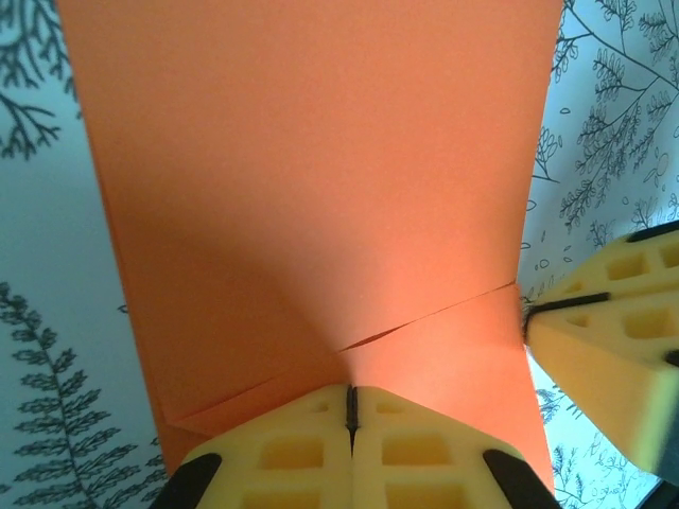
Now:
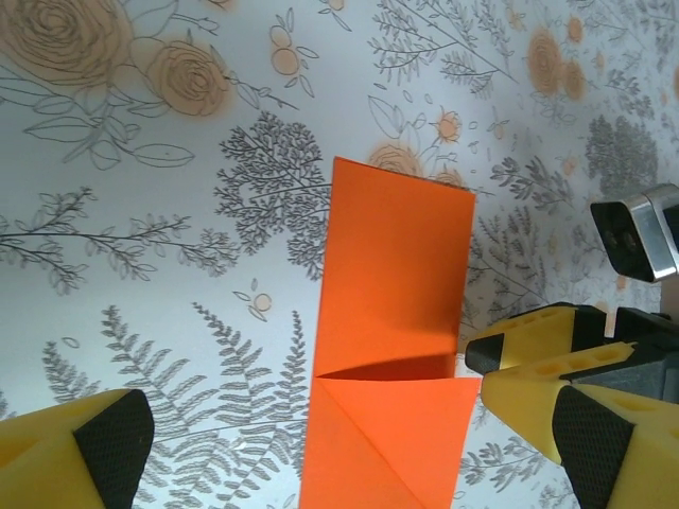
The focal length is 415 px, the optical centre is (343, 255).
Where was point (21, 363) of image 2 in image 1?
out of view
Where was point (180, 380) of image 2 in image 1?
out of view
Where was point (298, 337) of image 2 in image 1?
[42, 350]
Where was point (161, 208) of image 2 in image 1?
out of view
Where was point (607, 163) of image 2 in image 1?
out of view
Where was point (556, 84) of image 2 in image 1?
out of view
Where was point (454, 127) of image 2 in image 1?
out of view
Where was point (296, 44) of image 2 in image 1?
out of view
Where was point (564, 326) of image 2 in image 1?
out of view
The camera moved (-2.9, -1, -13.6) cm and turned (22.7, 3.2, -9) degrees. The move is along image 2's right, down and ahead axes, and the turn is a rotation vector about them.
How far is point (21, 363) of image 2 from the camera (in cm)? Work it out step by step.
Same point in image 1: out of view, so can't triangulate
Depth: about 12.6 cm
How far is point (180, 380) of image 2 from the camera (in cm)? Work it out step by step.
Same point in image 1: out of view, so can't triangulate
Depth: about 15.4 cm
